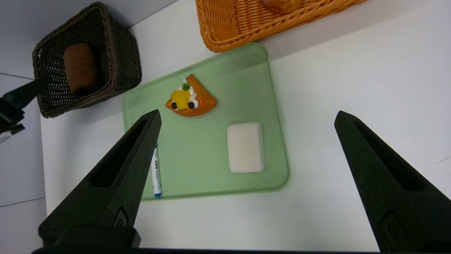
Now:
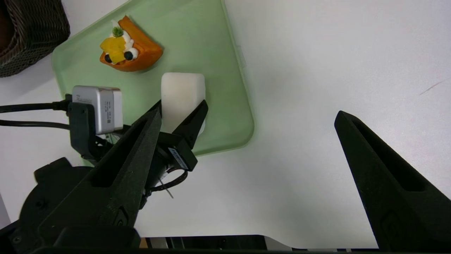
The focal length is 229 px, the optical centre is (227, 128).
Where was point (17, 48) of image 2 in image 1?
[107, 91]
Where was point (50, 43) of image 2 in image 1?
[127, 87]
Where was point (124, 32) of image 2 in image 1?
[190, 87]
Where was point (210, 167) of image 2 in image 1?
[245, 205]
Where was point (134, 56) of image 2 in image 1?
[195, 106]
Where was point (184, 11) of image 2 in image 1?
[238, 75]
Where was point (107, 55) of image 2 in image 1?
[174, 103]
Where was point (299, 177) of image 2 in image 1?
[327, 223]
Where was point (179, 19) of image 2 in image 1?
[233, 81]
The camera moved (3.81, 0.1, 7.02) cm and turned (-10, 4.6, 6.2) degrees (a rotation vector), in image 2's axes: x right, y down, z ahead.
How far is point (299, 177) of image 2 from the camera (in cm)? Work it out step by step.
Same point in image 1: (327, 223)
Lens distortion: small
Without the rotation = (327, 223) rotated by (10, -4.6, -6.2) degrees = (308, 168)
Parallax in x = 308 - 299 = 9 px, too small to triangulate
Depth: about 31.7 cm
